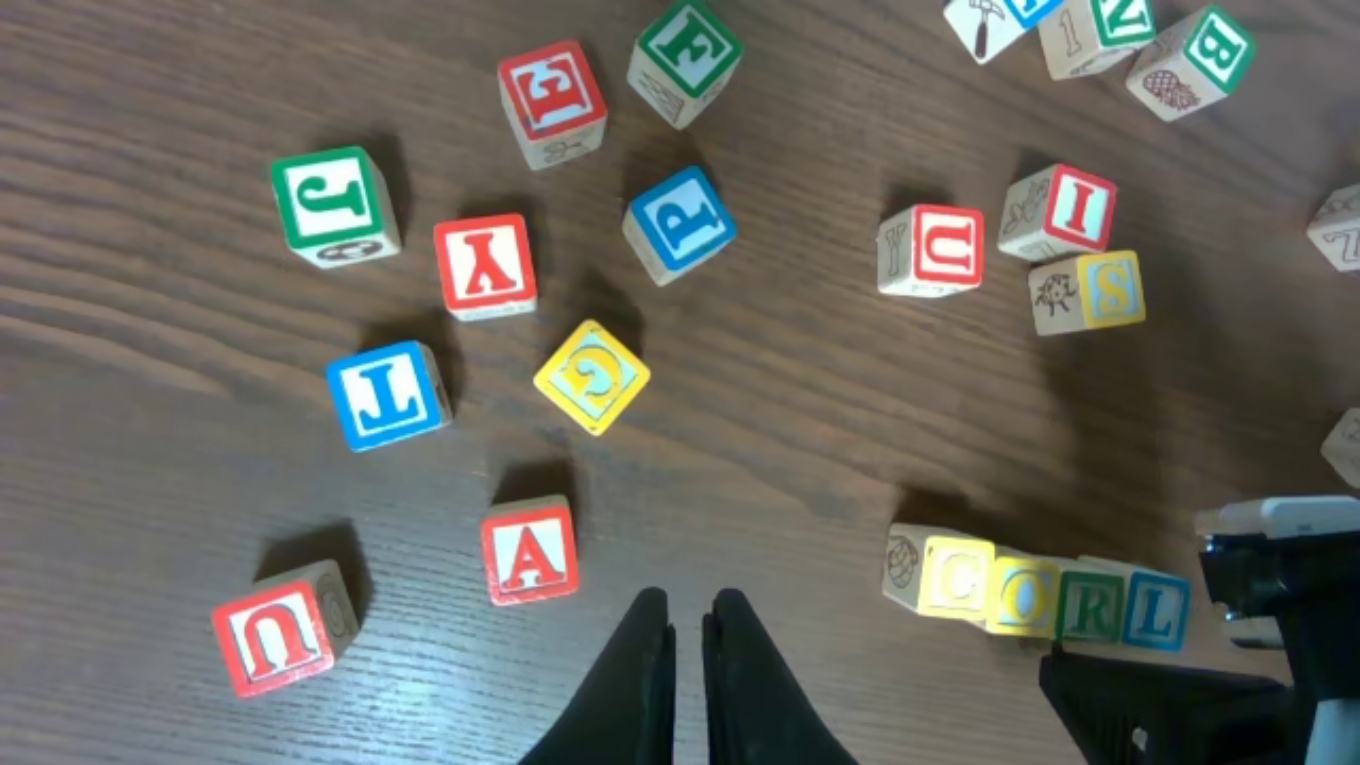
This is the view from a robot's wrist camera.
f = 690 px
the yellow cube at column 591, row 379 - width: 1in.
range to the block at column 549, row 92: 9in.
